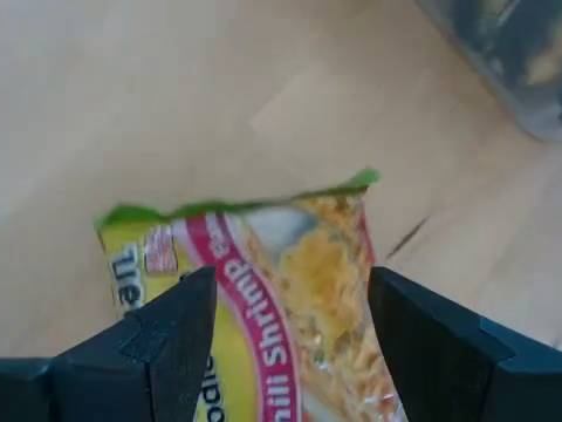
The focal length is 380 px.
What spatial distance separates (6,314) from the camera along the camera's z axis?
150 millimetres

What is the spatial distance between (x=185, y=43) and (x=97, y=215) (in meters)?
0.099

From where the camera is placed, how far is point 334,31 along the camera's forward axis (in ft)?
0.707

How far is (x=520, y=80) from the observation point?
20.3cm

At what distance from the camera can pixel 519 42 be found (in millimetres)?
192

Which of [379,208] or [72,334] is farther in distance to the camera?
[379,208]

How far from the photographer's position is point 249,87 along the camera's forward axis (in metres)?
0.197

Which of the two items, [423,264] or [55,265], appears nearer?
[55,265]

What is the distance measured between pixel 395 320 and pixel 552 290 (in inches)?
6.39

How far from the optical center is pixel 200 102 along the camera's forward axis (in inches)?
7.45

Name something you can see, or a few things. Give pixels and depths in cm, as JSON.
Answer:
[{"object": "yellow-green-red Lime Chili Shrimp packet", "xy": [319, 253], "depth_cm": 15.0}]

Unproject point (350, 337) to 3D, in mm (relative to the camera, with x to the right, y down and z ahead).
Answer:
(26, 48, 146)

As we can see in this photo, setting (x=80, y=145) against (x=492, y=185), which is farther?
(x=492, y=185)

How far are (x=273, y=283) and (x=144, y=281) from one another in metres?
0.048

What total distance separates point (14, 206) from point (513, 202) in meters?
0.249

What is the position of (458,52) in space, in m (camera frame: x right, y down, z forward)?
(0.102, -0.091, 0.225)

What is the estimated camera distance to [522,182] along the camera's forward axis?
21.6 cm

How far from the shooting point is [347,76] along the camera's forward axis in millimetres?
210
